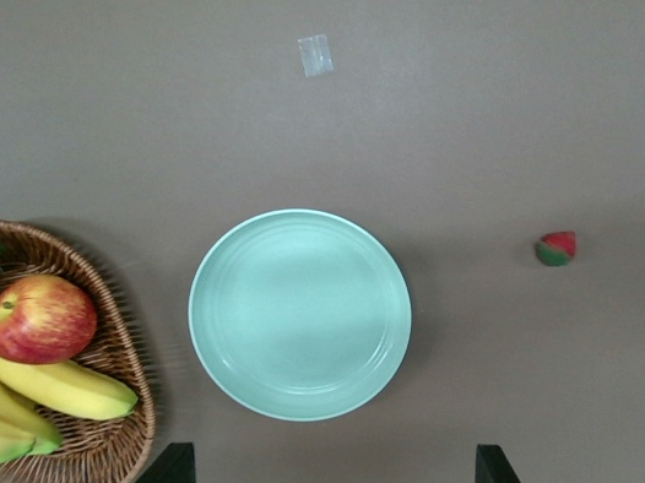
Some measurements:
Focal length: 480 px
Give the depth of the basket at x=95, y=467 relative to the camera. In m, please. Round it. 0.46 m
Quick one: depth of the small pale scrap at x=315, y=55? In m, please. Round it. 0.40 m
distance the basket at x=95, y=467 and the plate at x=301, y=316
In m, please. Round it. 0.26 m
